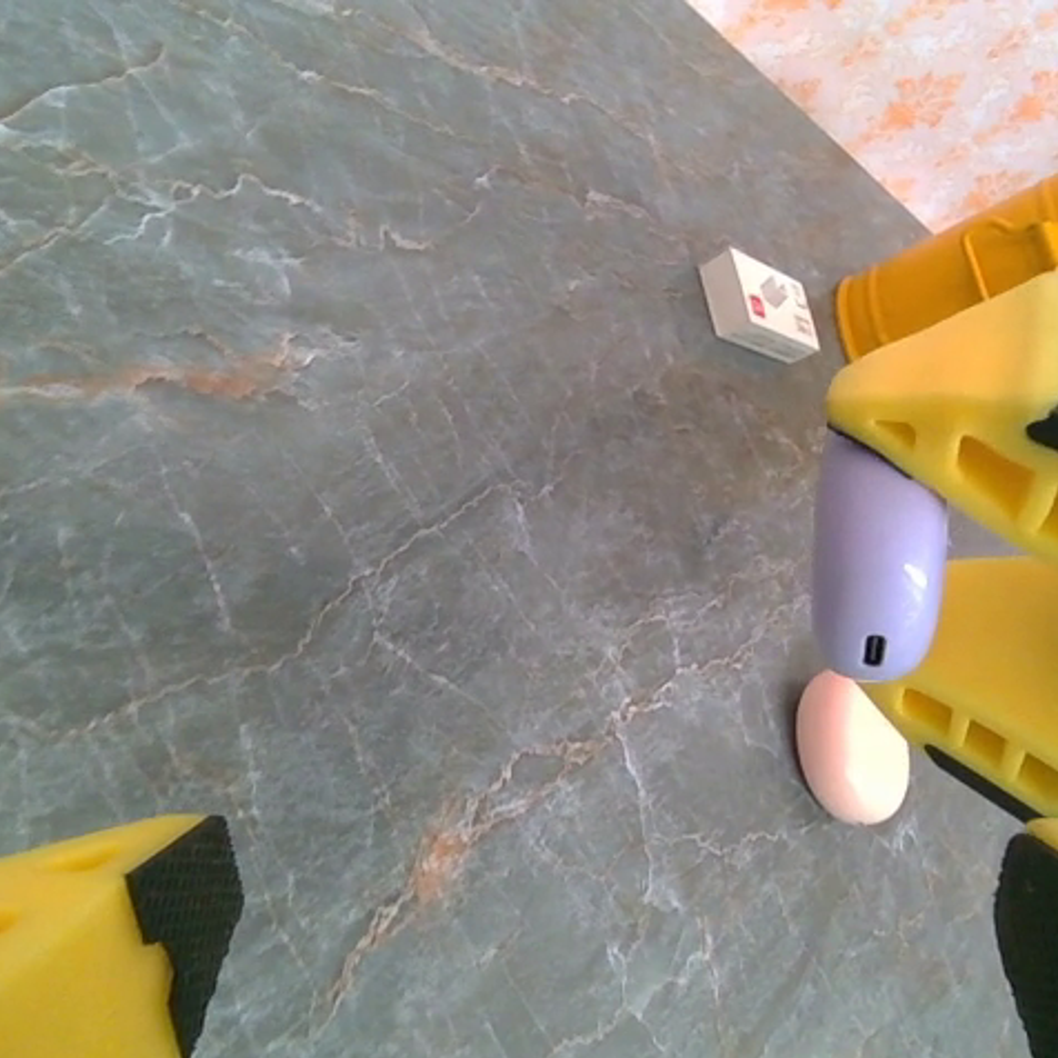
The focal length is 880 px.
Query: I'm wondering whether the round lilac case is less wide than 4.8 cm. Answer yes or no.
Result: yes
Query: What length does the round lilac case have?
Result: ~3.7 cm
Query: I'd like to know which is nearer the camera: the round lilac case or the yellow pencil cup.
Result: the round lilac case
Query: Can you tell how far the small white box is from the camera?
Result: ~31.8 cm
